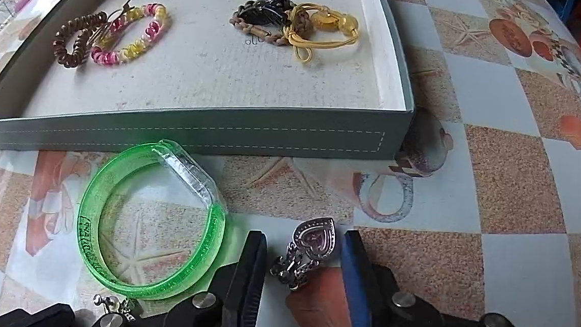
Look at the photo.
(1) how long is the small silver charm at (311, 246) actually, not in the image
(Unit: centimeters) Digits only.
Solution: 3.3
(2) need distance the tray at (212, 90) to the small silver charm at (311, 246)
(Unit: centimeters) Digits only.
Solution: 10.4
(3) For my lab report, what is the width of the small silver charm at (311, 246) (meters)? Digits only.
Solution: 0.015
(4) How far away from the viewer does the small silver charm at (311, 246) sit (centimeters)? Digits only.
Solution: 12.3
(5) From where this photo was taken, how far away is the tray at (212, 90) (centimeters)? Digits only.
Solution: 17.0
